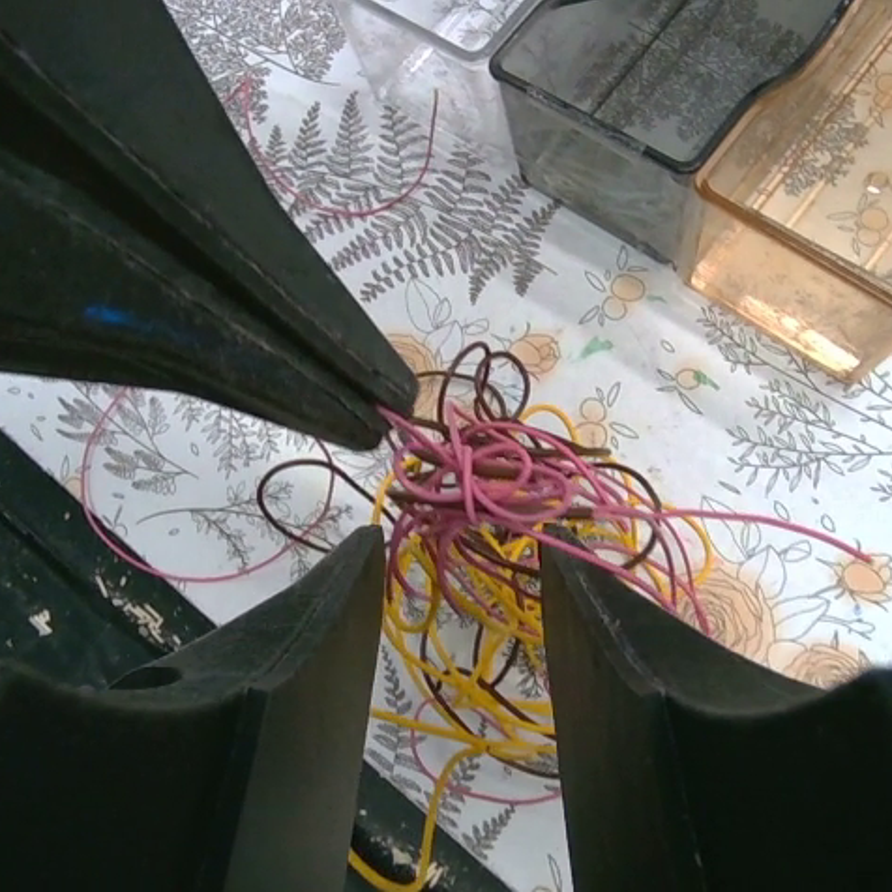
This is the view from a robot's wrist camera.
Without touching the camera, which way should the amber box at pixel x=861, y=162 be moved sideways so that it's centred horizontally in the frame?
=> left
To reach the amber box at pixel x=861, y=162, which way would the dark box at pixel x=654, y=87 need to slide across the image, right or left?
=> right
